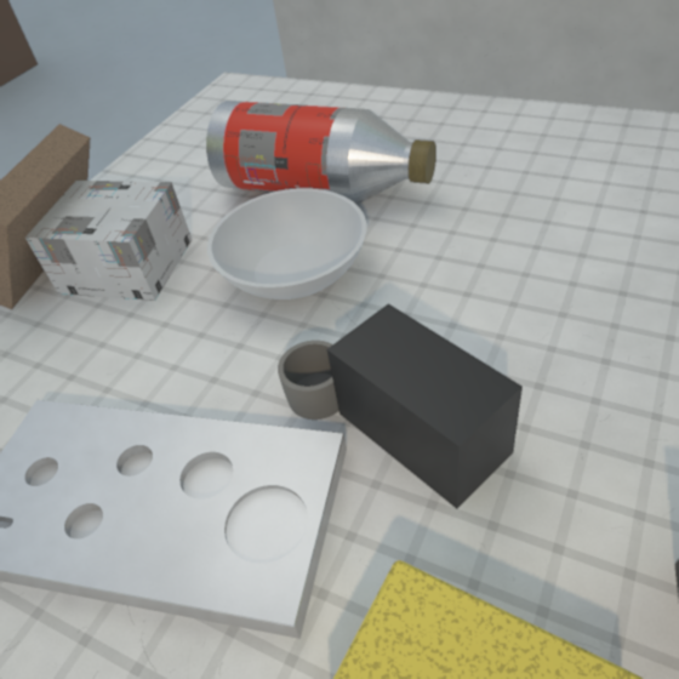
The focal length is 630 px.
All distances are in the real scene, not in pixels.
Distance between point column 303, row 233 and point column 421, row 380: 200 mm
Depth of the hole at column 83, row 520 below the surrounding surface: 7 mm
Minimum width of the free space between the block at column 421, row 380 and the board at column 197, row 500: 12 mm
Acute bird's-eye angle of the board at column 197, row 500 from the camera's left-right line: 12 deg
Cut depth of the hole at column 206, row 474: 6 mm
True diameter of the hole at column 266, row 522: 39 mm
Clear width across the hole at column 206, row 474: 27 mm
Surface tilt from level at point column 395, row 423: 90 deg
